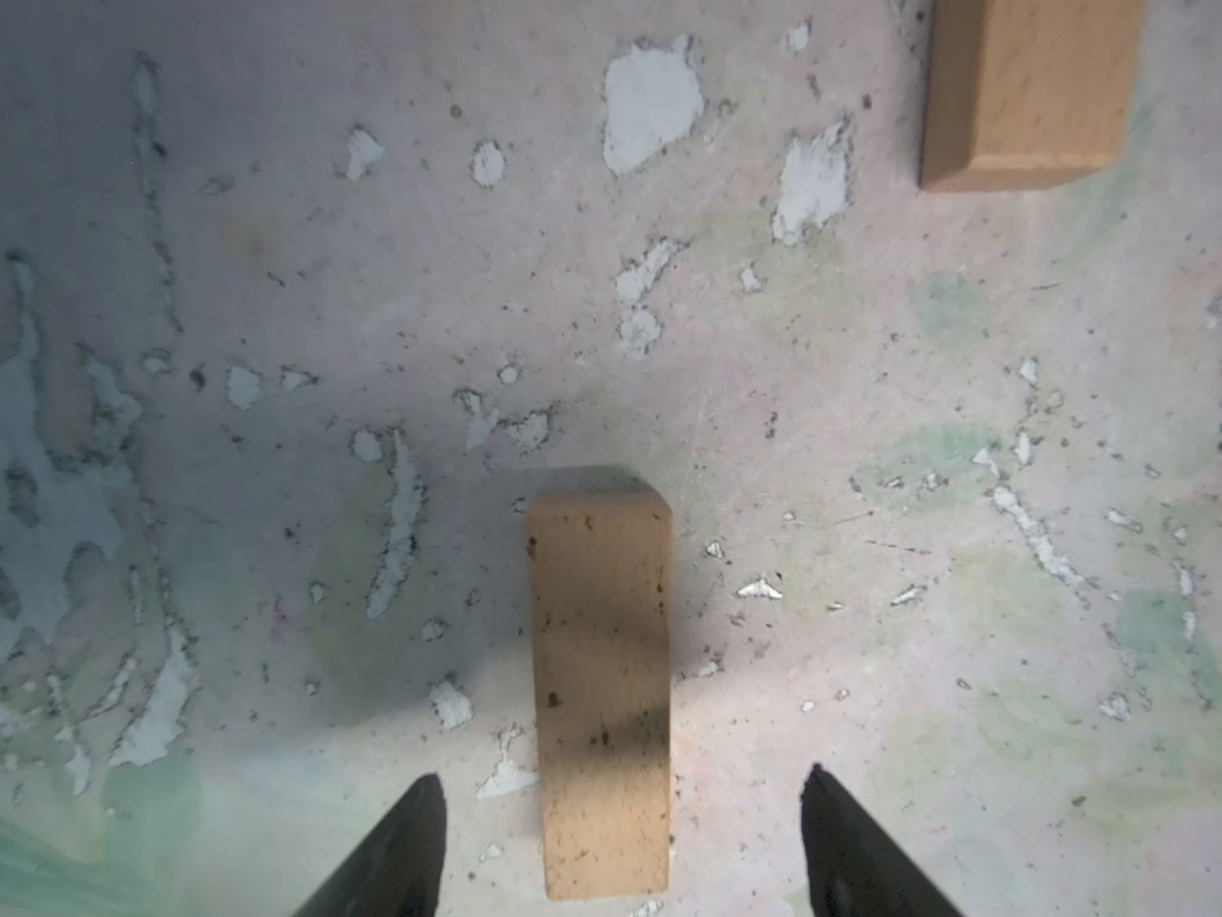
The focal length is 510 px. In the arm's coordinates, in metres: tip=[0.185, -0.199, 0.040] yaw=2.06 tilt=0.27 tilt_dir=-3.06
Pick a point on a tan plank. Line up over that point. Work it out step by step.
Tan plank: pixel (600, 539)
Where the gripper would land: (617, 727)
Gap right in the picture ≈ -0.003 m
Gap up in the picture ≈ 0.039 m
Picture right, in the arm's axes = (cos(yaw), sin(yaw)) = (cos(2.06), sin(2.06)) = (-0.470, 0.883)
Picture up, in the arm's axes = (-sin(yaw), cos(yaw)) = (-0.883, -0.470)
Move = gap right × picture right + gap up × picture up = -0.003 × (-0.470, 0.883) + 0.039 × (-0.883, -0.470) = (-0.033, -0.021) m
New position = tip + move = (0.185, -0.199) + (-0.033, -0.021) = (0.152, -0.220) m
Distance to move = √((-0.033)² + (-0.021)²) = 0.039 m
Lined up before the move (within 0.02 m)? 0.039 ≥ 0.02, so no
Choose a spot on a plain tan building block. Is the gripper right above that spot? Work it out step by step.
Plain tan building block: pixel (1032, 65)
Where the gripper would land: (617, 727)
Gap right in the picture ≈ 0.072 m
Gap up in the picture ≈ 0.116 m
Picture right, in the arm's axes = (cos(yaw), sin(yaw)) = (cos(2.06), sin(2.06)) = (-0.470, 0.883)
Picture up, in the arm's axes = (-sin(yaw), cos(yaw)) = (-0.883, -0.470)
Move = gap right × picture right + gap up × picture up = 0.072 × (-0.470, 0.883) + 0.116 × (-0.883, -0.470) = (-0.136, 0.009) m
New position = tip + move = (0.185, -0.199) + (-0.136, 0.009) = (0.049, -0.190) m
Distance to move = √((-0.136)² + 0.009²) = 0.136 m
Lined up (within 0.02 m)? 0.136 ≥ 0.02, so no
